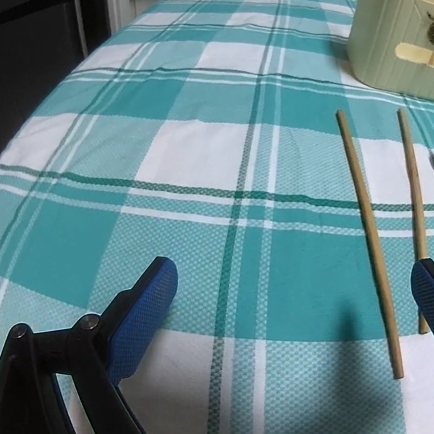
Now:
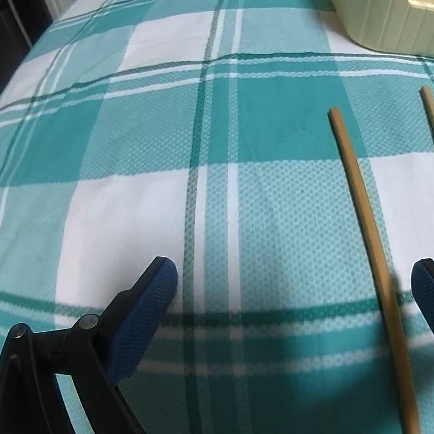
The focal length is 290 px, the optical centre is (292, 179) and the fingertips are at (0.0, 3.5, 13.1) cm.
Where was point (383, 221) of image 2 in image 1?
[364, 168]
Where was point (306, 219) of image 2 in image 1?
[317, 157]
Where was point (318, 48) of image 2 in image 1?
[333, 79]
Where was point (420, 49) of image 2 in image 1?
[403, 89]
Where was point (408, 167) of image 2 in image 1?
[383, 146]
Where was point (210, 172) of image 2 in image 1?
[262, 127]
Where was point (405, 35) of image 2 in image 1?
[392, 77]
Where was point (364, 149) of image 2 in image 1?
[356, 133]
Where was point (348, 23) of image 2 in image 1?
[356, 68]
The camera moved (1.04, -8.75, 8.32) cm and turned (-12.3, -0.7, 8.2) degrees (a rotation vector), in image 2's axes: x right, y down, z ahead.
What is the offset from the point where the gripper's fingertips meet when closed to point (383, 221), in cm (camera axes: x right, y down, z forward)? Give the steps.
Match in image 1: (364, 168)
Lens distortion: small
With the camera's turn undone = (364, 168) rotated by (12.3, 0.7, -8.2) degrees = (363, 93)
Disparity in y = 93 - 221 = -128 px
Pixels from centre = 93 - 179 = -86 px
Depth = (focal length * move down - pixels from centre * move ahead) / disparity = (290 * (-8.75) - (-86) * 8.32) / (-128) = (-2537.5 - (-715.52)) / (-128) = -1821.98 / (-128) = 14.2 cm
Right of the camera ~ 4.6 cm
Down from the camera ~ 2.2 cm
From the fingertips = (right, down, depth) - fingertips = (4.6, 2.2, 14.2) - (0.0, 3.5, 13.1) = (4.6, -1.3, 1.1) cm
Is that point where the fingertips would close? maybe
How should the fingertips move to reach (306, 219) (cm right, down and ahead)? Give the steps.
Match in image 1: (317, 157)
Lens distortion: small
With the camera's turn undone = (317, 157) rotated by (12.3, 0.7, -8.2) degrees = (314, 89)
Disparity in y = 89 - 219 = -130 px
Pixels from centre = 89 - 179 = -90 px
Depth = (focal length * move down - pixels from centre * move ahead) / disparity = (290 * (-8.75) - (-90) * 8.32) / (-130) = (-2537.5 - (-748.8)) / (-130) = -1788.7 / (-130) = 13.8 cm
Right of the camera = (x - centre x) * depth / focal length = (306 - 292) * 13.8 / 290 = 0.7 cm
Down from the camera = (y - centre y) * depth / focal length = (219 - 179) * 13.8 / 290 = 1.9 cm
From the fingertips = (right, down, depth) - fingertips = (0.7, 1.9, 13.8) - (0.0, 3.5, 13.1) = (0.7, -1.6, 0.7) cm
Is that point where the fingertips would close? maybe
